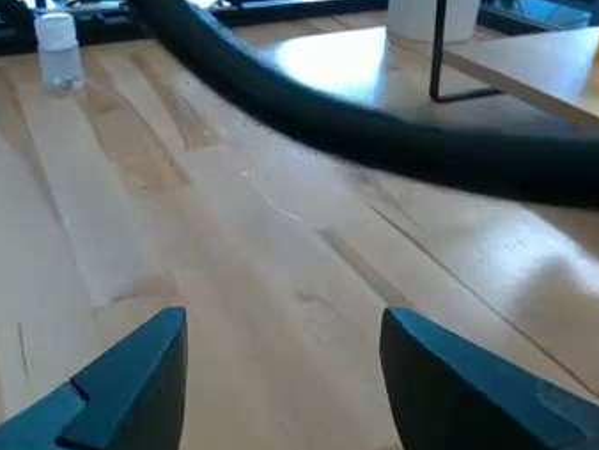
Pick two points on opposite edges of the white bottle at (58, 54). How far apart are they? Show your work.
True size: about 6.5 cm
Edge pixels: (53, 15), (64, 91)
Size in the image = sqrt((64 - 53)^2 + (91 - 15)^2) = 77 px
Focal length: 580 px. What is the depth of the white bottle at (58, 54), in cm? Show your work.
Depth = focal length * true size / size in the image = 580 * 6.5 / 77 = 49.0 cm
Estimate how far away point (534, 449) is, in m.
0.063
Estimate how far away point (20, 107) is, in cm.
49.5
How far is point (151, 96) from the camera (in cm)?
51.7
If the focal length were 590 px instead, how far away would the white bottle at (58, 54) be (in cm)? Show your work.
Depth = focal length * true size / size in the image = 590 * 6.5 / 77 = 49.8 cm
